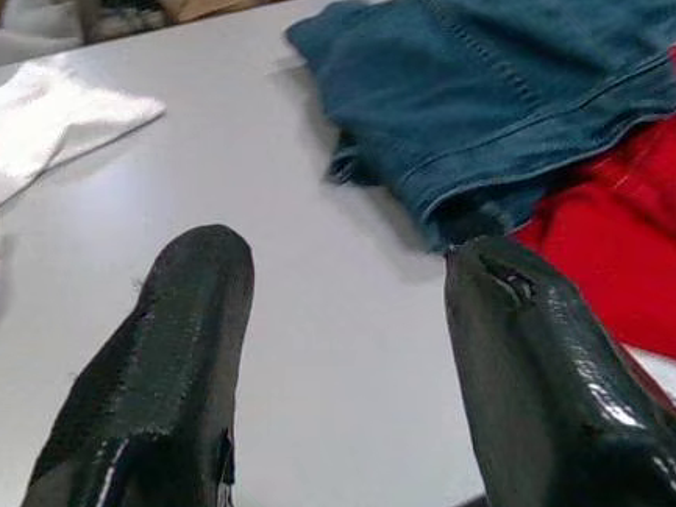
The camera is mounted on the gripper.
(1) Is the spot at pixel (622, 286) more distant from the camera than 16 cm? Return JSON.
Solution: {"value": true}
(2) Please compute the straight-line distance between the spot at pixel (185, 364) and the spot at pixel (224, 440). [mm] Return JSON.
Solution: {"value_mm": 13}
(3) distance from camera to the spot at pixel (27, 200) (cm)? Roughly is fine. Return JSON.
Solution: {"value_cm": 44}
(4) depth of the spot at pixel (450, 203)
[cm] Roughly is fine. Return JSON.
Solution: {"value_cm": 35}
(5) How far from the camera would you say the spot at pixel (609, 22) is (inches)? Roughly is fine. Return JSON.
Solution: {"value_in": 14}
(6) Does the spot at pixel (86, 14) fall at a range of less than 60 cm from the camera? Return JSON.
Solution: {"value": false}
